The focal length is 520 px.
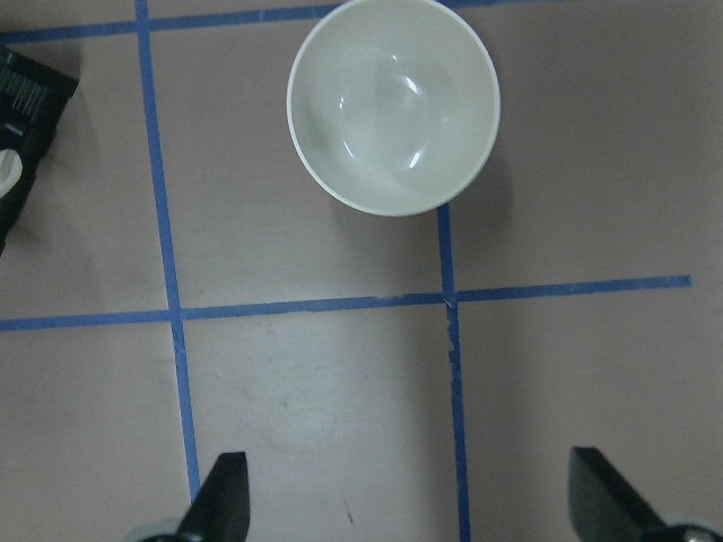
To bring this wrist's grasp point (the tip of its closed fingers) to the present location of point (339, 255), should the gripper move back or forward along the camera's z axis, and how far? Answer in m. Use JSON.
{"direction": "forward", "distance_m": 0.291}

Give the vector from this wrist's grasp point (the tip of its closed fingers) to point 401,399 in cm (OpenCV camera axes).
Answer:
(2.0, 5.4, 30.4)

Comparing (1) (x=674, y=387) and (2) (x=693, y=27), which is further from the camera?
(1) (x=674, y=387)

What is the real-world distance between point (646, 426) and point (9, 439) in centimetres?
57.2

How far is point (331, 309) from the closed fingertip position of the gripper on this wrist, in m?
0.30

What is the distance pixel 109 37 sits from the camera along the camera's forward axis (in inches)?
16.91

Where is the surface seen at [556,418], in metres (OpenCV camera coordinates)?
(0.170, 0.129, 0.464)

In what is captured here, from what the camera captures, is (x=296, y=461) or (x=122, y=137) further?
(x=296, y=461)

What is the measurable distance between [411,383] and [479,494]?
120 millimetres

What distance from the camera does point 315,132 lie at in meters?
0.41

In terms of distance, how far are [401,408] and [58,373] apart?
0.31m

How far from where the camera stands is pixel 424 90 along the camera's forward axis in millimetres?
433

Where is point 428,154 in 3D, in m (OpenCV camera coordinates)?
(0.053, -0.098, 0.433)

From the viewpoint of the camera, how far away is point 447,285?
0.45 m

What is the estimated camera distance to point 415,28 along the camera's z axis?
0.40 meters

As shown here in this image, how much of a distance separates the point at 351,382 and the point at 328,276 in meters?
0.10

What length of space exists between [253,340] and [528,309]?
24.0cm

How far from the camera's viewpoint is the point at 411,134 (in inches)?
17.24

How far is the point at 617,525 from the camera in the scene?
0.12 metres

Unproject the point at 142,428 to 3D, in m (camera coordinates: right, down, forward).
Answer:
(-0.199, 0.139, 0.470)

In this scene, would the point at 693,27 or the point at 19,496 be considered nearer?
the point at 693,27

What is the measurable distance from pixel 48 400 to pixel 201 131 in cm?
27.6

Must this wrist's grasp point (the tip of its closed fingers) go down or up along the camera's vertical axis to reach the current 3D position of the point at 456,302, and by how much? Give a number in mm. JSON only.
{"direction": "up", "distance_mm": 32}

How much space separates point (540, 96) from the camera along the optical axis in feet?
1.42

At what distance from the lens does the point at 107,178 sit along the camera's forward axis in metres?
0.44
